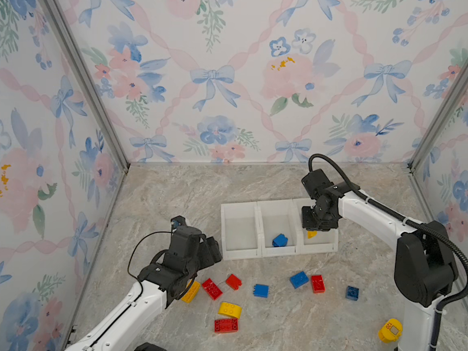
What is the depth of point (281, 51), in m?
0.922
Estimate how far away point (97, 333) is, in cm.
46.5
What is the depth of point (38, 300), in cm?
76.5
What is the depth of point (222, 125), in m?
1.129
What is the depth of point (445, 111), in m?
1.044
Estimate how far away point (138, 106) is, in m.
1.064
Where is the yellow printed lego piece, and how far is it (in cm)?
(390, 332), 80.1 cm
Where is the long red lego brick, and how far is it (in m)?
(213, 289), 0.889 m
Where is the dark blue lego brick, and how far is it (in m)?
(352, 293), 0.882 m
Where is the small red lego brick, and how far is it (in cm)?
(232, 280), 91.7 cm
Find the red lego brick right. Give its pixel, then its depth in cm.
(317, 281), 91.1 cm
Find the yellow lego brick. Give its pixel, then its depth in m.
(235, 310), 0.853 m
